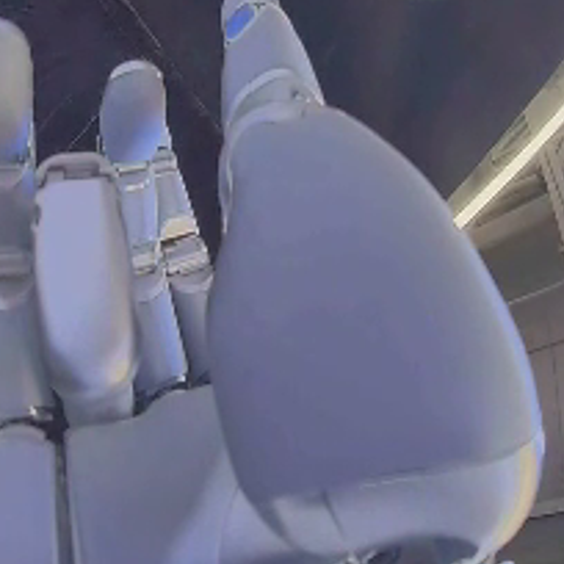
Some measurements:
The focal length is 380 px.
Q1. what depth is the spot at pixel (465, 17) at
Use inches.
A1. 37.8

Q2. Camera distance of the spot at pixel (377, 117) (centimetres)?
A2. 113.3

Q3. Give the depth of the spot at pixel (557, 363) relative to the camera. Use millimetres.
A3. 2372

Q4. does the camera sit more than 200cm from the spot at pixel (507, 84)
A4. No.

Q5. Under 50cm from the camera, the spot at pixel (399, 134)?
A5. No.

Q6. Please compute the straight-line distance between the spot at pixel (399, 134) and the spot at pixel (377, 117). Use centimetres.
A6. 9.4

